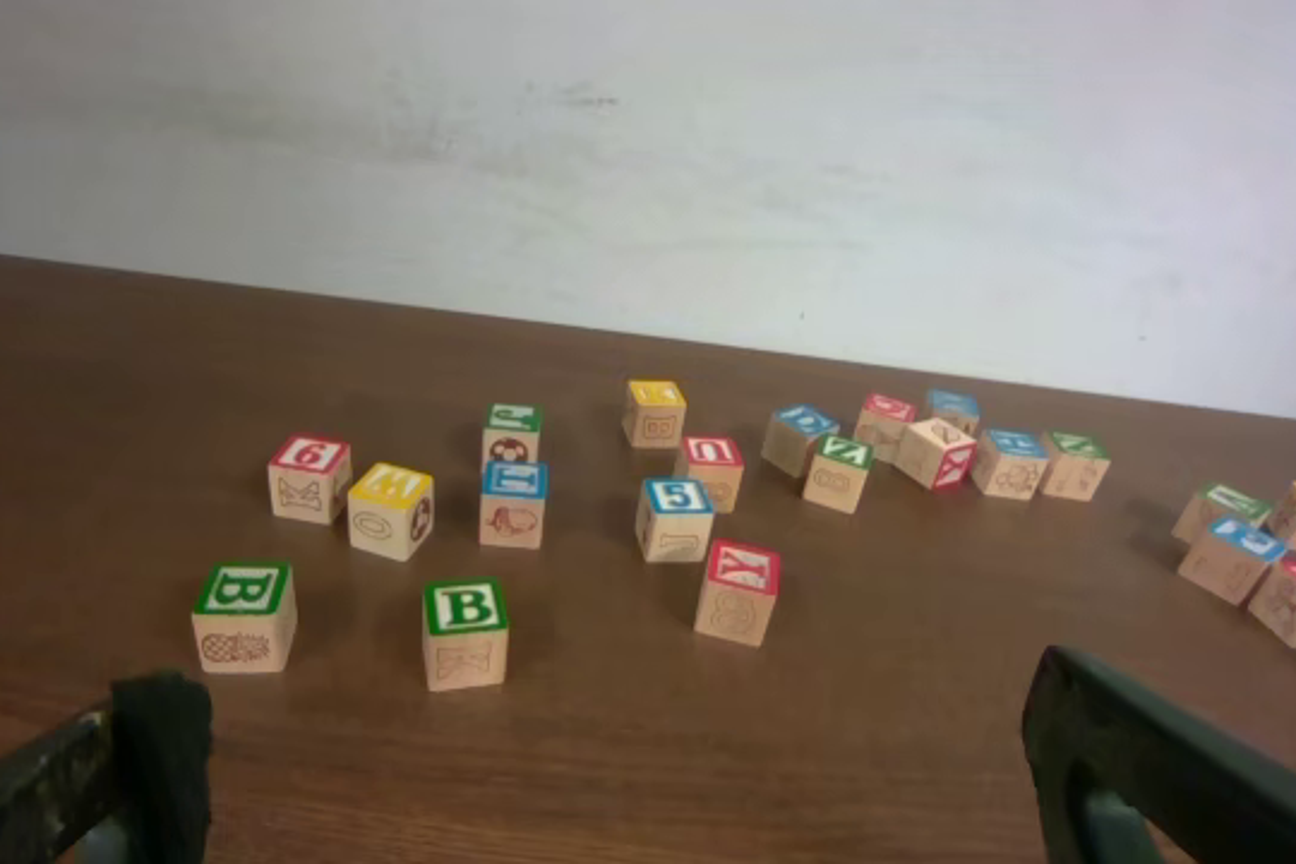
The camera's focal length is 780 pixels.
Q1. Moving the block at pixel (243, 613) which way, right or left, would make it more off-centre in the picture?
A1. Left.

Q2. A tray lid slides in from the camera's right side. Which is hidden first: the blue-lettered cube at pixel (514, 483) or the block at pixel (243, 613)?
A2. The blue-lettered cube.

